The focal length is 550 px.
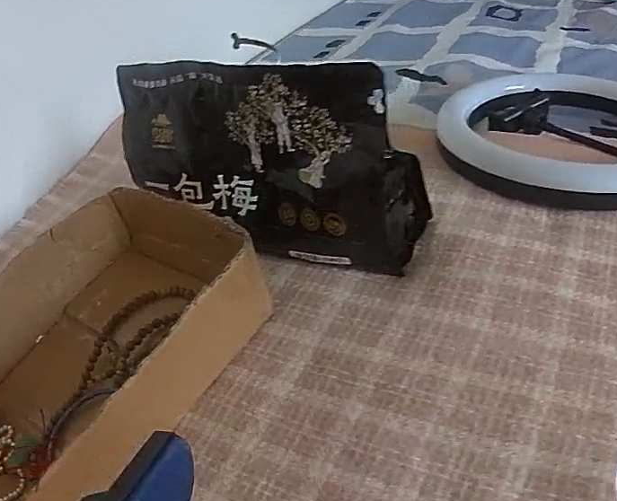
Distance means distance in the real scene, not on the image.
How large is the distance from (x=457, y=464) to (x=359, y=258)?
0.160 metres

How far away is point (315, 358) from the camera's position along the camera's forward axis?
0.332 m

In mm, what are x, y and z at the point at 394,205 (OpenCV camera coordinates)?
(54, -29, 344)

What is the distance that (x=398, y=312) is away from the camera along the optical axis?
34.6 cm

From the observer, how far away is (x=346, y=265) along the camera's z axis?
1.286 feet

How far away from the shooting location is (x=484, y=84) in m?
0.543

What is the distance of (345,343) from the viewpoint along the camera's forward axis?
33.6 cm

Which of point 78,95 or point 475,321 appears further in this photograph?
point 78,95

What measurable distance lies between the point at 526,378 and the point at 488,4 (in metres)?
0.807

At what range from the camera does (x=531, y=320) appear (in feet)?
1.040

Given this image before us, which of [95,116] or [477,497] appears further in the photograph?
[95,116]

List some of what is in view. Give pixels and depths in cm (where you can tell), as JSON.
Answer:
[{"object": "ring light", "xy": [568, 143]}, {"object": "black printed pouch", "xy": [271, 161], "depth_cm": 37.3}, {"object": "shallow cardboard box", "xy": [217, 313], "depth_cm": 31.5}]

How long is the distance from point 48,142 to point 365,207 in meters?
0.424

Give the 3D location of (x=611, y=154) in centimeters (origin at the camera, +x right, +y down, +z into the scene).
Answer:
(26.7, -9.0, 43.6)

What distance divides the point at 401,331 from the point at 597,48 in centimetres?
60.5

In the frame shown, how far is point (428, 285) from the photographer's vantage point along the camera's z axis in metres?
0.360

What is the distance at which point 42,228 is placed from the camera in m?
0.524

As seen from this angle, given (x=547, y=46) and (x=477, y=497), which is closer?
(x=477, y=497)
